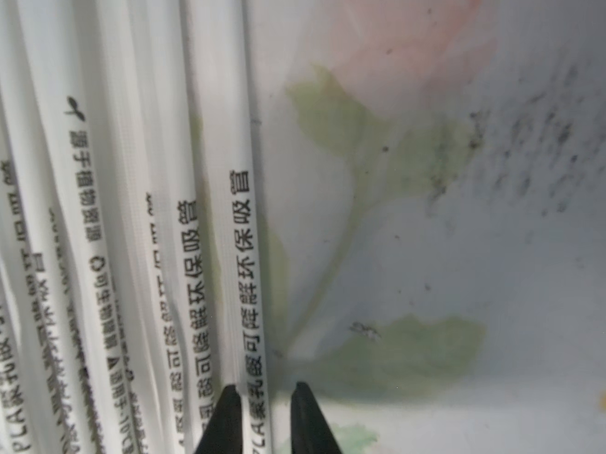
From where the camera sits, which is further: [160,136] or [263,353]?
[263,353]

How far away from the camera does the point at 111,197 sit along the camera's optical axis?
0.08 metres

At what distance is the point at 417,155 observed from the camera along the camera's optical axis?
3.56 inches

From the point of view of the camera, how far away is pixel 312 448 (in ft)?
0.23

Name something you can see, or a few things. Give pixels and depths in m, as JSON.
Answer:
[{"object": "outermost straw", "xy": [245, 229], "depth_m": 0.089}]

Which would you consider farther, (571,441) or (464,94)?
(571,441)

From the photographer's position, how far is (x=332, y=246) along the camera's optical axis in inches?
3.71

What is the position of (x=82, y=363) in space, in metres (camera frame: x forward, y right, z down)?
(0.087, -0.068, 0.039)

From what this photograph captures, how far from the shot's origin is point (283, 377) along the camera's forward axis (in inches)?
4.07

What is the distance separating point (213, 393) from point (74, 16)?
0.11 metres

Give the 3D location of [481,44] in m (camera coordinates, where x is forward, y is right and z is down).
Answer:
(0.085, 0.044, -0.043)

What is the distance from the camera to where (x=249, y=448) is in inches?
4.23

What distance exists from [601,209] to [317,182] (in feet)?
0.26

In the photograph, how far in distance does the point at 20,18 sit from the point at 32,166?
0.111 feet

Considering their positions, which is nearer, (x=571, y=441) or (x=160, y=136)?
(x=160, y=136)

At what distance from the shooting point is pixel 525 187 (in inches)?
3.78

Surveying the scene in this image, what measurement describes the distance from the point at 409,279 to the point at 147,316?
8.0 cm

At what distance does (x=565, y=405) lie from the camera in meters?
0.12
